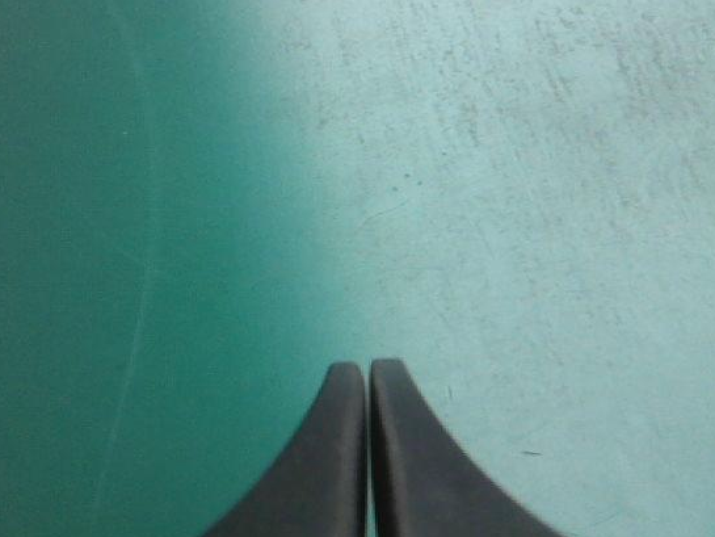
What's the range from the camera to the spot at [501, 475]? Report lengths in metres. Just the number.
0.336
Range to the spot at [75, 390]? Report lengths in metres. Just the number.
0.385
Say the depth of the spot at [236, 271]. Report lengths in metres. Just the number.
0.410
How far does the camera sit from the spot at [669, 423]? Report lengths in metres. Just the number.
0.340
